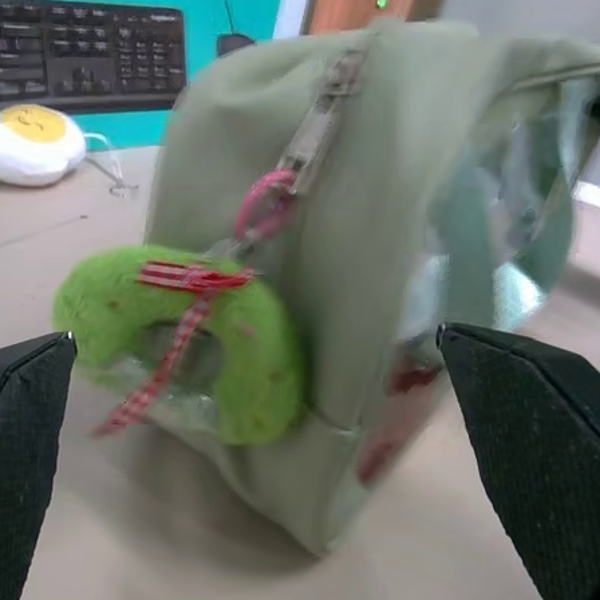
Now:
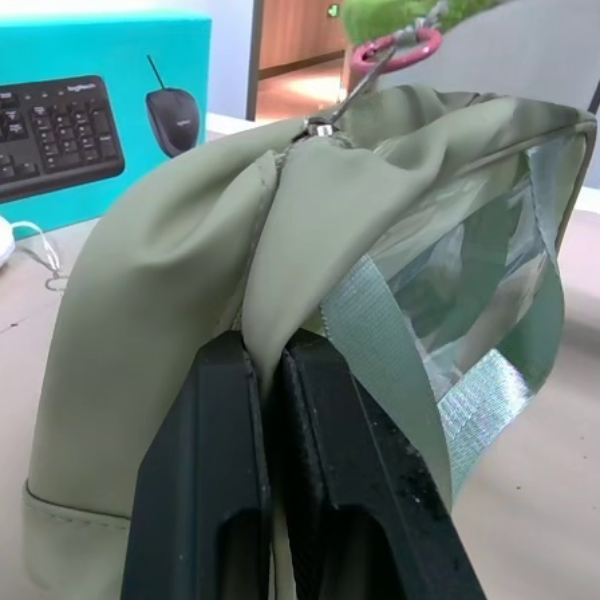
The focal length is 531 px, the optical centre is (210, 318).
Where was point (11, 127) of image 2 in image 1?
[96, 44]
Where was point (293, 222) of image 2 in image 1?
[404, 71]
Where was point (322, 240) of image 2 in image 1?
[423, 82]
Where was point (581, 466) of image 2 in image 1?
hidden
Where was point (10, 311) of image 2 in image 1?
[79, 206]
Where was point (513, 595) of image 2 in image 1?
hidden
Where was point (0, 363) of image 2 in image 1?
[73, 243]
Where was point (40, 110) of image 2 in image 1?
[124, 33]
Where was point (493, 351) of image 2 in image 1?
[509, 262]
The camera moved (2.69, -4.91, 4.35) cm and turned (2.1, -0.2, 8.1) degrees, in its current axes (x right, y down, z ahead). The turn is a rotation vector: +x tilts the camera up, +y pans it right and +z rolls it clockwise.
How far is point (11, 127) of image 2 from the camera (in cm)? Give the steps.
Match in image 1: (96, 44)
Lens distortion: small
With the camera's turn undone = (96, 44) rotated by (-2.1, 0.2, -8.1) degrees = (64, 87)
Shift in x = 64 - 11 = 53 px
Pixels from centre = 64 - 210 = -146 px
Depth = (focal length · move right - pixels from centre · move ahead) / shift = (531 · 2.69 - (-146) · 4.35) / 53 = (1428.39 - (-635.1)) / 53 = 2063.49 / 53 = 38.9 cm
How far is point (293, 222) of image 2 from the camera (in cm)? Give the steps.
Match in image 1: (404, 71)
Lens distortion: small
With the camera's turn undone = (404, 71) rotated by (-2.1, 0.2, -8.1) degrees = (368, 70)
Shift in y = 70 - 222 = -152 px
Pixels from centre = 70 - 318 = -248 px
Depth = (focal length · move down - pixels from centre · move ahead) / shift = (531 · (-4.91) - (-248) · 4.35) / (-152) = (-2607.21 - (-1078.8)) / (-152) = -1528.41 / (-152) = 10.1 cm
